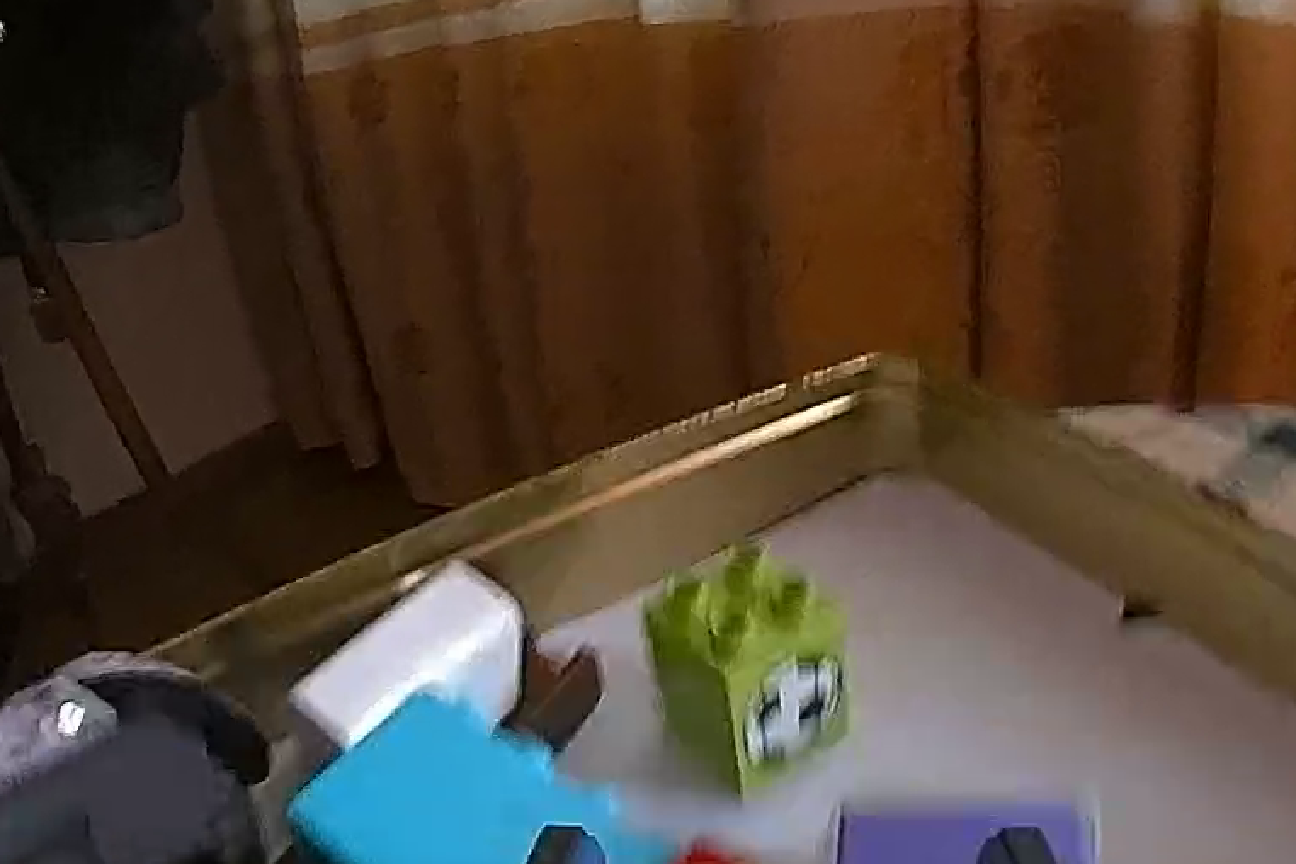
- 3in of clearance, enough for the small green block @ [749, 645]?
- yes
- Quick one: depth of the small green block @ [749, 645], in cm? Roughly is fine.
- The depth is 21cm.
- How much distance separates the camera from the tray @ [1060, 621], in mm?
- Its depth is about 264mm.
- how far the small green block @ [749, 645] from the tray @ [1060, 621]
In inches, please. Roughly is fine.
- 4in or so.
